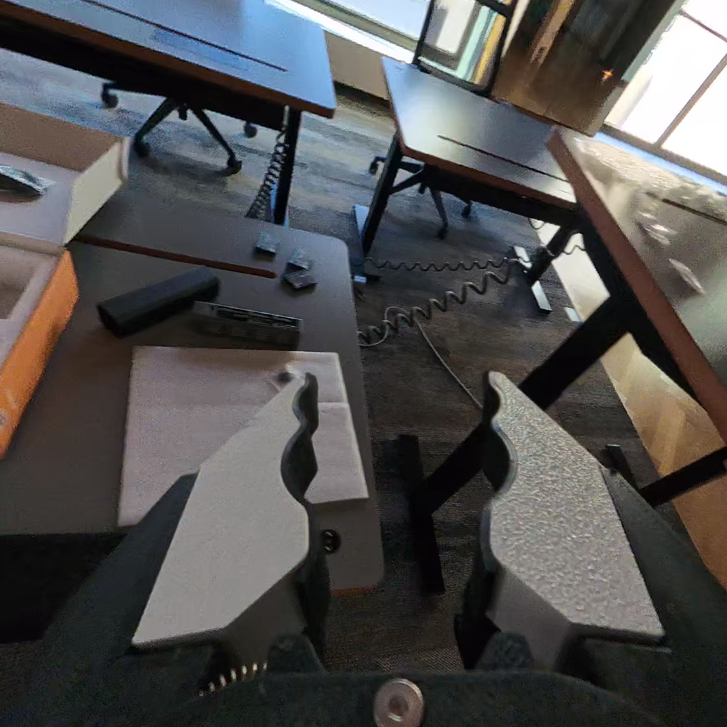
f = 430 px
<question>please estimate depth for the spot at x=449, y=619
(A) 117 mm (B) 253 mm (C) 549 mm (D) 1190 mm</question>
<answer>D</answer>
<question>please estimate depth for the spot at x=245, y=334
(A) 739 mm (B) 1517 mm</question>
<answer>A</answer>
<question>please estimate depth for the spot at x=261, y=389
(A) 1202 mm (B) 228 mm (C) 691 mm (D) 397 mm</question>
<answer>C</answer>
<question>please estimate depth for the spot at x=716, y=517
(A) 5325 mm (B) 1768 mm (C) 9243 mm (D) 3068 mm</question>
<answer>B</answer>
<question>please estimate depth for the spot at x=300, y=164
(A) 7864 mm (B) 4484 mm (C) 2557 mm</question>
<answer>C</answer>
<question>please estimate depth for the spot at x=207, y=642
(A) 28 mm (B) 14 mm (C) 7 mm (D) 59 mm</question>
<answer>D</answer>
